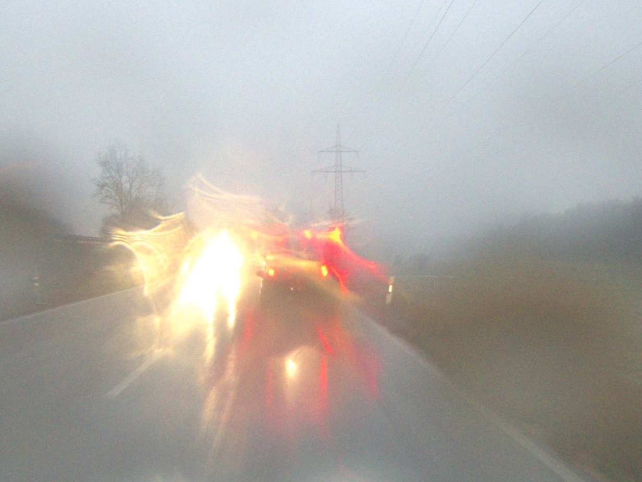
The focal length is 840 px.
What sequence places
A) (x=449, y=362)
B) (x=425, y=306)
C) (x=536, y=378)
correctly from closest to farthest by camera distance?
(x=536, y=378) < (x=449, y=362) < (x=425, y=306)

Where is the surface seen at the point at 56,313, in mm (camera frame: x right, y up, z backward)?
(-7062, -1845, -22262)

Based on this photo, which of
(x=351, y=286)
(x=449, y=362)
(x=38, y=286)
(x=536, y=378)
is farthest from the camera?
(x=38, y=286)

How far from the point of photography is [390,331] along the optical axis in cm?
1656

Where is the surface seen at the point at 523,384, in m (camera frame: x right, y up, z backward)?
(2.26, -1.53, -9.40)

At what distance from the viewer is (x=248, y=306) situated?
1724 centimetres

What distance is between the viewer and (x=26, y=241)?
72.7 ft

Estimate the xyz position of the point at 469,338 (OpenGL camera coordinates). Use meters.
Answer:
(2.33, -1.46, -13.20)

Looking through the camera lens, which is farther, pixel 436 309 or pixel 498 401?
pixel 436 309

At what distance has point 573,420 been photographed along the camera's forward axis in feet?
26.1

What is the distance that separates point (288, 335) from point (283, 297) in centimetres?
75

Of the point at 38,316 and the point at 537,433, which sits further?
the point at 38,316

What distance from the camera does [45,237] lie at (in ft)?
73.4

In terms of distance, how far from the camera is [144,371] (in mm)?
10634

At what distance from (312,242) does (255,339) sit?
7.35 feet

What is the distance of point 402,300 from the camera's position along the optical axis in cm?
2304

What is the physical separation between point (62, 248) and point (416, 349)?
12.4m

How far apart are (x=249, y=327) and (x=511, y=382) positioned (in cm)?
822

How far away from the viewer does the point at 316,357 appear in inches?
676

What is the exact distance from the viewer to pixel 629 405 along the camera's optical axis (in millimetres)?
8079

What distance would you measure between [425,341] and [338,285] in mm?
3010

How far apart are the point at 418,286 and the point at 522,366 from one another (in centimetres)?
1256

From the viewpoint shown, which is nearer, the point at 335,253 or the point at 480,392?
the point at 480,392
